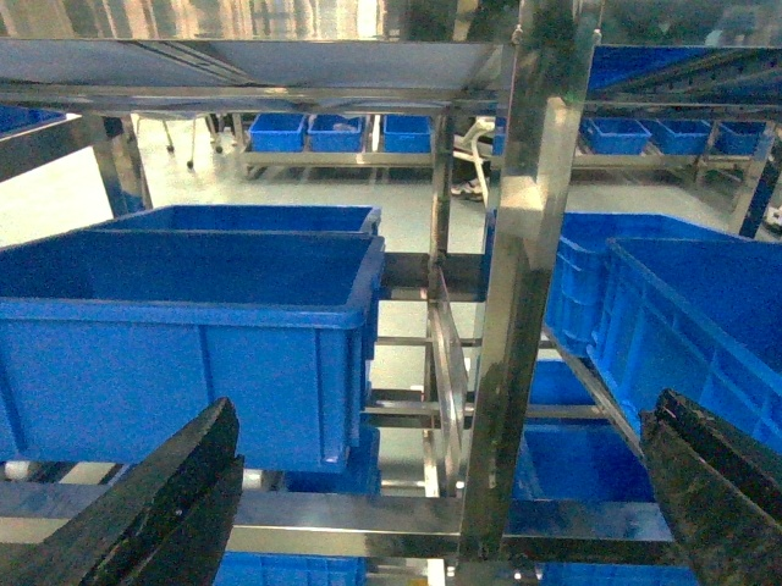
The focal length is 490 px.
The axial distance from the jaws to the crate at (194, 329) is 0.272 meters.
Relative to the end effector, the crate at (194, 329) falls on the left.
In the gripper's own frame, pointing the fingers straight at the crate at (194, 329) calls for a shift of 0.181 meters left and 0.158 meters down.
